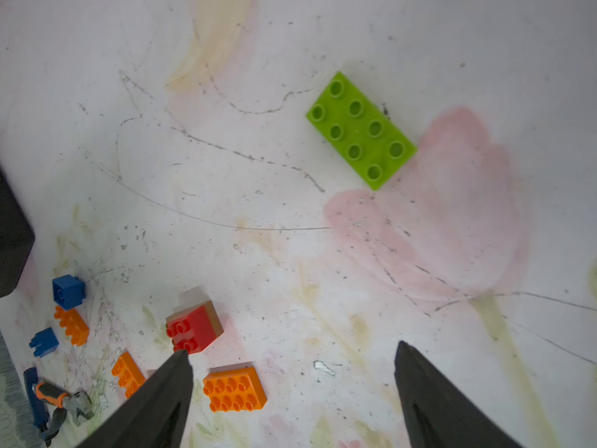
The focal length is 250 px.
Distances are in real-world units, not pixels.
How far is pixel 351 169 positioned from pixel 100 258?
328mm

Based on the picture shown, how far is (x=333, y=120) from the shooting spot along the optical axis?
0.15m

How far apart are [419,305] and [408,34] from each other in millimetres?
147

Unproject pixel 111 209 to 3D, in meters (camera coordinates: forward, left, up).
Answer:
(0.284, 0.217, 0.016)

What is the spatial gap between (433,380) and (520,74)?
137 mm

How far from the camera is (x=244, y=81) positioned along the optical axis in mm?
184

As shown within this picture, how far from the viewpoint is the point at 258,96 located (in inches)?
7.16

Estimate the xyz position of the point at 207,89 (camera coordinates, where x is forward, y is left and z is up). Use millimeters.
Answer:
(199, 74, 102)

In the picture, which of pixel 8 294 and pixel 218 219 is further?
pixel 8 294

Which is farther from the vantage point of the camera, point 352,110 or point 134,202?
point 134,202

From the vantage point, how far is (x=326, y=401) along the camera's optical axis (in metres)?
0.20

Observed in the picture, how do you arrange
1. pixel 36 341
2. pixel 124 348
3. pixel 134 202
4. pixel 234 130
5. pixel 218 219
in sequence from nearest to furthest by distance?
pixel 234 130
pixel 218 219
pixel 134 202
pixel 124 348
pixel 36 341

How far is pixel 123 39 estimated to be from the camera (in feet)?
0.75

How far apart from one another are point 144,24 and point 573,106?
302mm

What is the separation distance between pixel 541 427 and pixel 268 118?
24.1cm

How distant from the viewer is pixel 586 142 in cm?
11.8

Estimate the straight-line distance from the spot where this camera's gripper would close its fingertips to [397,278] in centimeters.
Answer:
9.6

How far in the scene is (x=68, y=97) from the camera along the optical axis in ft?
0.93

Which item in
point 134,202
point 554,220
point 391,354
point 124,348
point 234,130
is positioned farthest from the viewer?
point 124,348

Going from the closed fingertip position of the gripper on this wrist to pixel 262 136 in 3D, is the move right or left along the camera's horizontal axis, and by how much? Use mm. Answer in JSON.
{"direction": "left", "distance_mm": 25}

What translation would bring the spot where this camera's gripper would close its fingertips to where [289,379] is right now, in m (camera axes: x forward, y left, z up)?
(0.121, 0.006, -0.075)

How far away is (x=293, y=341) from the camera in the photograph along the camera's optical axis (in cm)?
20.8

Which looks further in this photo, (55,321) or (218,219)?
(55,321)

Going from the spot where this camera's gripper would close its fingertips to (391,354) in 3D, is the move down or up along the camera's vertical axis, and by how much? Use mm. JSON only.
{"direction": "down", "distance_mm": 34}

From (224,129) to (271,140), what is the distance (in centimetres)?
4.4

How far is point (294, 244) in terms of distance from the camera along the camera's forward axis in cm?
19.1

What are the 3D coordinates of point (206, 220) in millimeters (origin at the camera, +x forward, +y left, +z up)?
(224, 84, 4)
